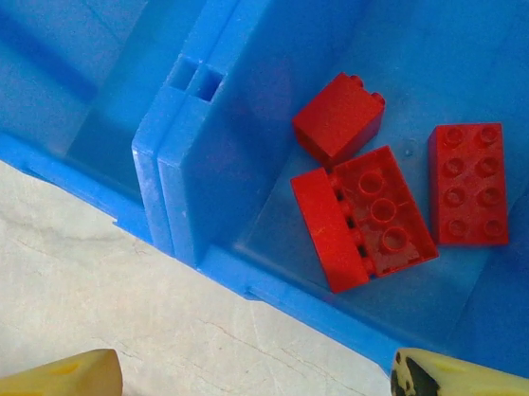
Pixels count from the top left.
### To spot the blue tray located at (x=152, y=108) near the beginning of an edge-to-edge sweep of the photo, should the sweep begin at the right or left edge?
left

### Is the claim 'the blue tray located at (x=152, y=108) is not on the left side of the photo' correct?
no

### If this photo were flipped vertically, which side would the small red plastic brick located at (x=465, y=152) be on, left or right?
right

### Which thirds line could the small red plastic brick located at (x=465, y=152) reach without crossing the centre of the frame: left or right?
right

